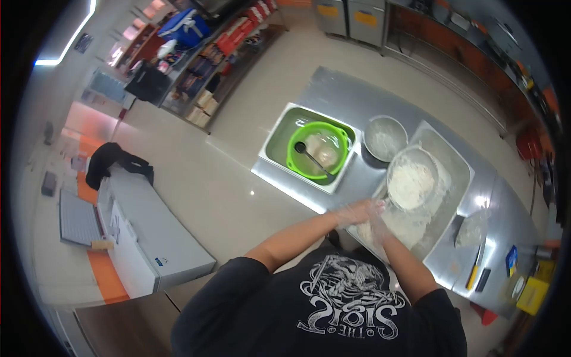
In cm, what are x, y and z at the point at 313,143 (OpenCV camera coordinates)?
(9.4, -15.3, 72.2)

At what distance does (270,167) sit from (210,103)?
1.608 meters

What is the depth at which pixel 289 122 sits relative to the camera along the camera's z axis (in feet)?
2.470

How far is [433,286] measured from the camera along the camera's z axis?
0.323 meters

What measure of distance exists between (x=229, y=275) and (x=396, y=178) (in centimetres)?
57.4

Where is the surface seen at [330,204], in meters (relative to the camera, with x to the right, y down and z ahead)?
(0.171, 0.097, 0.751)

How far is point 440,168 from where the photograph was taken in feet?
2.073

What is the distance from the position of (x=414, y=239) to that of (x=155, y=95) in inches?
88.12

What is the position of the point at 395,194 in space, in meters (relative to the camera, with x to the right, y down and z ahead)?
(0.361, 0.043, 0.546)

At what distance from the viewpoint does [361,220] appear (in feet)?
1.663

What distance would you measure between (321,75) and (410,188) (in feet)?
2.444

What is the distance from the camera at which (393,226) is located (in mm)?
668

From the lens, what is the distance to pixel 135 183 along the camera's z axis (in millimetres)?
2034

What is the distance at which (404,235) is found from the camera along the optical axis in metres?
0.642

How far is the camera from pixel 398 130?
2.265ft

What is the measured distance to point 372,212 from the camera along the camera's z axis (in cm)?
49.6

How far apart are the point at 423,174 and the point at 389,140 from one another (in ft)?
0.774
